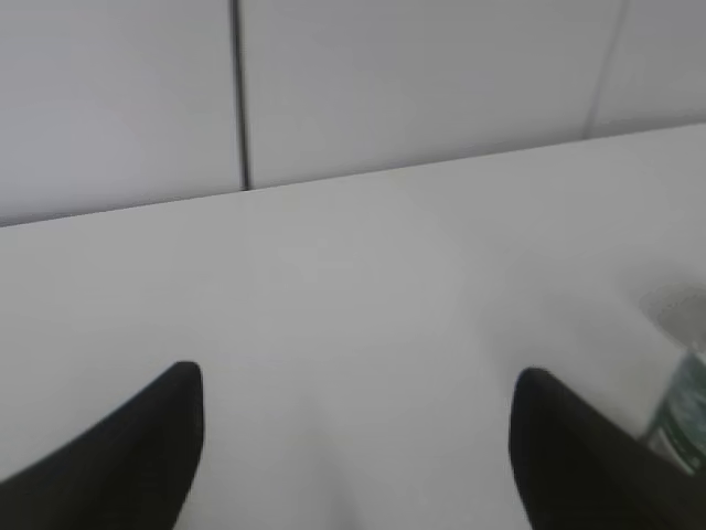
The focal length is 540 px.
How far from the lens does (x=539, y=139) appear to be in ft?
2.023

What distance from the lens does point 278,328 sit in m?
0.357

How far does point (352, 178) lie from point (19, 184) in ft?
0.950

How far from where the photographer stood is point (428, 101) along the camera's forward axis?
53.9cm

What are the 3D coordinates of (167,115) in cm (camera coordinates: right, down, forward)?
(-15.9, -11.2, 46.6)

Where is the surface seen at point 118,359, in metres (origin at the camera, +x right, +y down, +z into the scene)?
(-0.143, 0.069, 0.335)

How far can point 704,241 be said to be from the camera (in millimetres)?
444

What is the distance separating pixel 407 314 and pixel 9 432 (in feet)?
0.787

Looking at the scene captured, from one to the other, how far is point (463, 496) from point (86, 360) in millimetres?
233

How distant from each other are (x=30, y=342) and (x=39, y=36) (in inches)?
8.93

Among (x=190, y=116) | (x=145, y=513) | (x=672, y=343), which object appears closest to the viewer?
(x=145, y=513)

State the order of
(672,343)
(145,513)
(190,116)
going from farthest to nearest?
(190,116), (672,343), (145,513)

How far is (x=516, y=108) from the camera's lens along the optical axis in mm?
581

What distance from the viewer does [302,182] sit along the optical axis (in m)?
0.542

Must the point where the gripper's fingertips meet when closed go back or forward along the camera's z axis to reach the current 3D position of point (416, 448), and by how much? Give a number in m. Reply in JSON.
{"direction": "forward", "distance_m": 0.164}

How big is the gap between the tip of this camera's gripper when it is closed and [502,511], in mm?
179

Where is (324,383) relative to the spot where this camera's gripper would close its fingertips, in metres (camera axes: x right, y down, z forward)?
(-0.019, 0.049, 0.199)

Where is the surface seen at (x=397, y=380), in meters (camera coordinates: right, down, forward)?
(0.027, 0.079, 0.322)

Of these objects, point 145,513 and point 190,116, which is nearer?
point 145,513

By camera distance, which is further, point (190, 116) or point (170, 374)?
point (190, 116)

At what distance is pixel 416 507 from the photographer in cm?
25.9

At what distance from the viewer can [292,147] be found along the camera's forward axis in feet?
1.695

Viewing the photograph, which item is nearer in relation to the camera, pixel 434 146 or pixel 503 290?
pixel 503 290

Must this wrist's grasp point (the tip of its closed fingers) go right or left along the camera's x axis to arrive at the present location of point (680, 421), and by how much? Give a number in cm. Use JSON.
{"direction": "right", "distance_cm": 11.8}

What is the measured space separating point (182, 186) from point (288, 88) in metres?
0.133

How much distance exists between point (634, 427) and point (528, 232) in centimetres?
19.1

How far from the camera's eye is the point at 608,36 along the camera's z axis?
1.862 feet
